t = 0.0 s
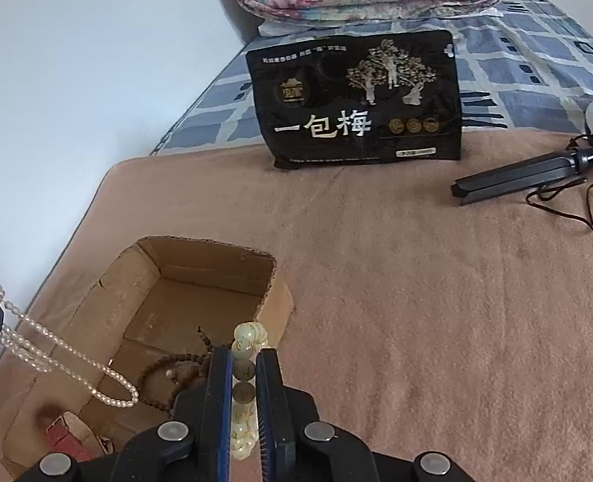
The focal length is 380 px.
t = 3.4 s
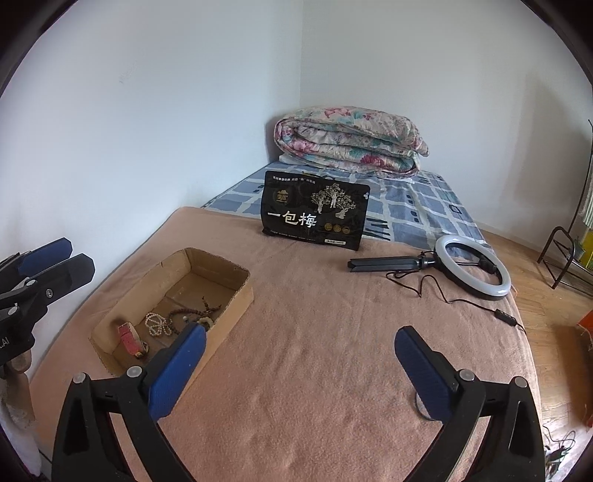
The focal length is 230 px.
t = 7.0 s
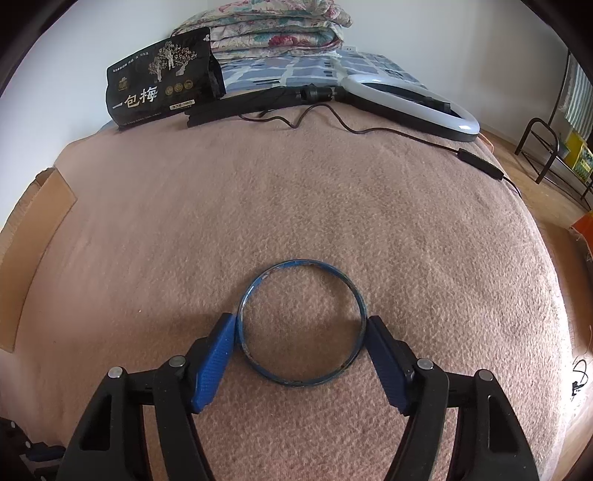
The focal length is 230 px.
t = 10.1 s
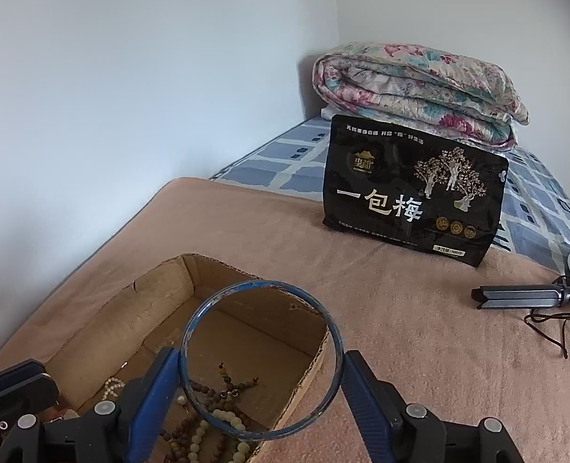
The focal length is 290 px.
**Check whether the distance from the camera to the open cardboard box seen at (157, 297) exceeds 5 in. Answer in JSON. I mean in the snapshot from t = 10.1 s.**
{"estimate": true}

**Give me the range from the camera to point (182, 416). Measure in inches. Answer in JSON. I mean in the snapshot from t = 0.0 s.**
{"estimate_in": 3.2}

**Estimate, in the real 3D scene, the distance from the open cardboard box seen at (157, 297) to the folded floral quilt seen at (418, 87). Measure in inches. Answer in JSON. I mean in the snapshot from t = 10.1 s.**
{"estimate_in": 37.4}

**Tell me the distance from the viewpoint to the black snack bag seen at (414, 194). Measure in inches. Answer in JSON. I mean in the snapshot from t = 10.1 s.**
{"estimate_in": 13.2}

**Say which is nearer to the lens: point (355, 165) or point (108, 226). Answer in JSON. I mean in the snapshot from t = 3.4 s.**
{"estimate": "point (108, 226)"}

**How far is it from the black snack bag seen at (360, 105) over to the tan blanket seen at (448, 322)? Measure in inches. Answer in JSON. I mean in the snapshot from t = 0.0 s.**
{"estimate_in": 10.0}

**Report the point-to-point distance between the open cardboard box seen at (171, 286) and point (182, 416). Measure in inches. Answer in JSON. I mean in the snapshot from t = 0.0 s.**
{"estimate_in": 12.4}

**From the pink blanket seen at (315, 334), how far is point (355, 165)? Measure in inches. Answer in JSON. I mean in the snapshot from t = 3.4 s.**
{"estimate_in": 36.4}

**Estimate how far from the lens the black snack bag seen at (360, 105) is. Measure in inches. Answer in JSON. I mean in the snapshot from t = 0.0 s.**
{"estimate_in": 16.0}

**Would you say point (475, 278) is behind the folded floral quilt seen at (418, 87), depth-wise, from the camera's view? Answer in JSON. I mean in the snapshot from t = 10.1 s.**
{"estimate": false}

